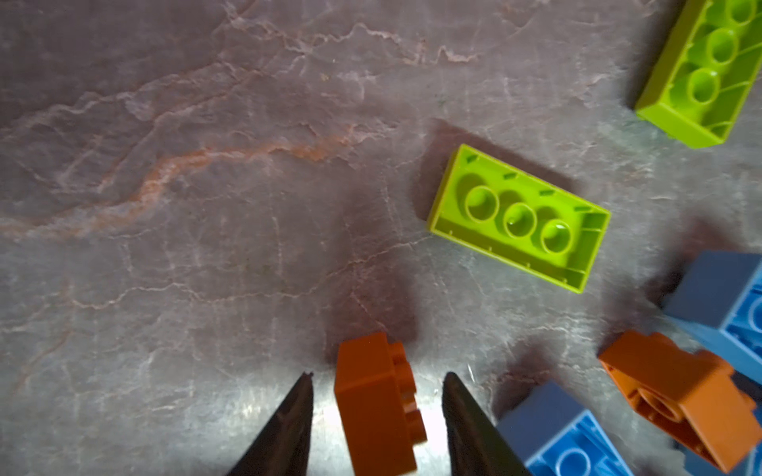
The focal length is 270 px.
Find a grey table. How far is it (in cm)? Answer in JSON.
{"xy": [165, 206], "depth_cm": 10.3}
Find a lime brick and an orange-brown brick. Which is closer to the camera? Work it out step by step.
Lime brick: pixel (519, 218), depth ≈ 10.7 cm
Orange-brown brick: pixel (373, 411), depth ≈ 8.6 cm
Depths: 8.6 < 10.7
Answer: orange-brown brick
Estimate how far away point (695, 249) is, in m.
0.121
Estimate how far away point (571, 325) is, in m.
0.119
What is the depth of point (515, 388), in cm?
11.8
